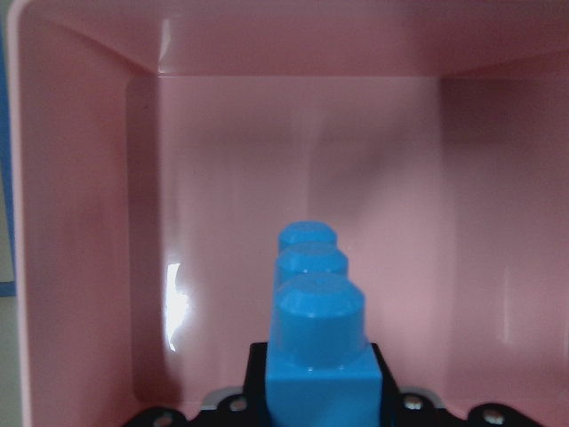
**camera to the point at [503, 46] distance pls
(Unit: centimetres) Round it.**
23 cm

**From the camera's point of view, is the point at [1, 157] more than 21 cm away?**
yep

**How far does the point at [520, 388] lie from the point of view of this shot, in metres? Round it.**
0.29 m

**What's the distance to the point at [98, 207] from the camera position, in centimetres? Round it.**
24 cm

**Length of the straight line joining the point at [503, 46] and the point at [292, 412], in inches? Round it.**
9 in

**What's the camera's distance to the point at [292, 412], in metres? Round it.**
0.13 m

